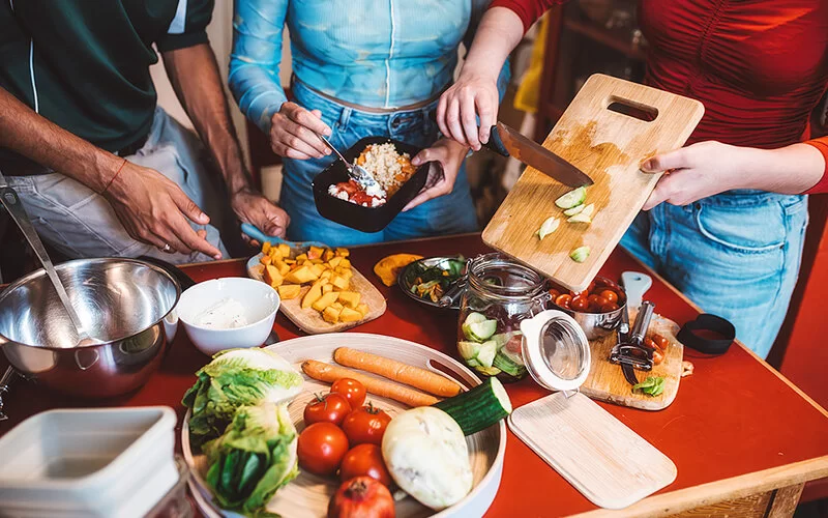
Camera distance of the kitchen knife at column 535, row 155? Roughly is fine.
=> 48 inches
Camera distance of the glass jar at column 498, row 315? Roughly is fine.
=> 44 inches
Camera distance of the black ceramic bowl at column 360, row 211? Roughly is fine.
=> 50 inches
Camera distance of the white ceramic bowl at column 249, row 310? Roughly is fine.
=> 48 inches
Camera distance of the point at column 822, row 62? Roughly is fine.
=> 49 inches
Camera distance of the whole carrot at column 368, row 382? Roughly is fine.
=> 44 inches
